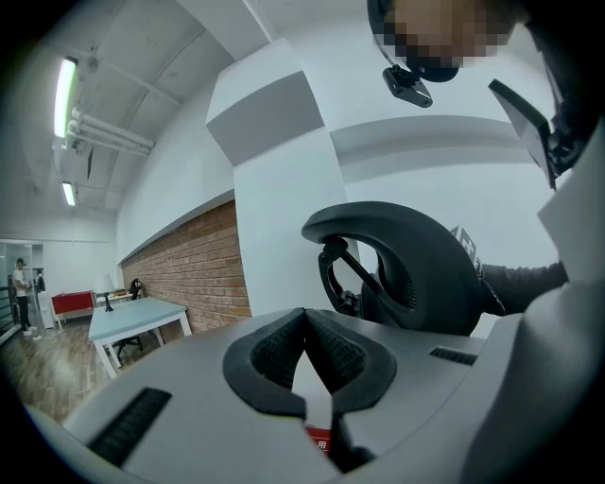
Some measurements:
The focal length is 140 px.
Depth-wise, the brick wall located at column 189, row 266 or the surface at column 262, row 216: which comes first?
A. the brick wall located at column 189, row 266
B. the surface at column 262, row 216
B
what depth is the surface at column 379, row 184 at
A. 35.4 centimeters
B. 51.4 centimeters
B
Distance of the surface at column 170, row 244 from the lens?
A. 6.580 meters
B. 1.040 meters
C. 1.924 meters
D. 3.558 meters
B
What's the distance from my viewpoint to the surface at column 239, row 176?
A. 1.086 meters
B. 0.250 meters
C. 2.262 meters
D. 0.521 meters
D
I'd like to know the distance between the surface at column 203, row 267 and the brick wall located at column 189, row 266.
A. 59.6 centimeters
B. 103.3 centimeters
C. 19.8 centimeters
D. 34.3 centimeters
C
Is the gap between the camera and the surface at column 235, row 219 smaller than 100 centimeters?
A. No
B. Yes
B
